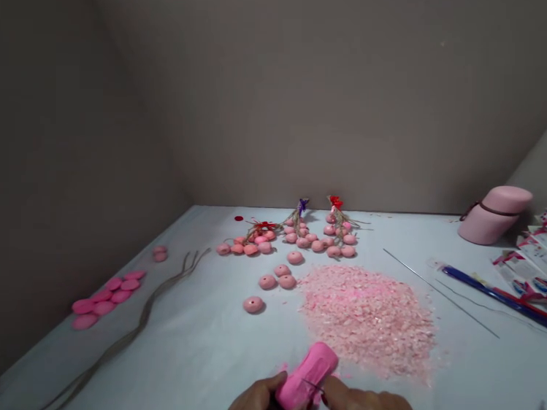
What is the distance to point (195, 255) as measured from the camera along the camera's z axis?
483 millimetres

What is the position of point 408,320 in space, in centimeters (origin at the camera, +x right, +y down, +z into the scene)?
(19.3, 22.1, 28.9)

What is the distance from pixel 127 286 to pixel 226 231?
0.704 ft

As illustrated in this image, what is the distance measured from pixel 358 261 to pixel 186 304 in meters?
0.311

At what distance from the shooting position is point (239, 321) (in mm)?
338

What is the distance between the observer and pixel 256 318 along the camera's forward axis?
1.108 ft

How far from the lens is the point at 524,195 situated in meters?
0.361

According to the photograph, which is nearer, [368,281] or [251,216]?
[368,281]

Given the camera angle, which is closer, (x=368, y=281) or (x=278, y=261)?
(x=368, y=281)

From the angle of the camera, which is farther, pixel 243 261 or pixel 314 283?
pixel 243 261

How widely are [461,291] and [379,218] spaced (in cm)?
26.9

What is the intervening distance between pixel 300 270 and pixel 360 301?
0.133 metres

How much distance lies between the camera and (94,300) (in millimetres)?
400

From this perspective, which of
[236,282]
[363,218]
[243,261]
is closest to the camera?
[236,282]

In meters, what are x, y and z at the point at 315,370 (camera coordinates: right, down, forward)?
(0.050, 0.255, 0.246)

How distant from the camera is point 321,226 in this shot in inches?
21.38

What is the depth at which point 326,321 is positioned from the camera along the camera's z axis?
12.22 inches

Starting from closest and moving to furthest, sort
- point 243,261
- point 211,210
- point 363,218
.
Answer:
point 243,261 < point 363,218 < point 211,210

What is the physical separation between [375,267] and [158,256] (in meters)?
0.426

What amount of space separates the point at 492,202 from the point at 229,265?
0.541 meters

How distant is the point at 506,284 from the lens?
33.6 cm

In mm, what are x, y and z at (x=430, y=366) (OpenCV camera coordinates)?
(195, 270, 244)

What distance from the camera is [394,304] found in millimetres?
308
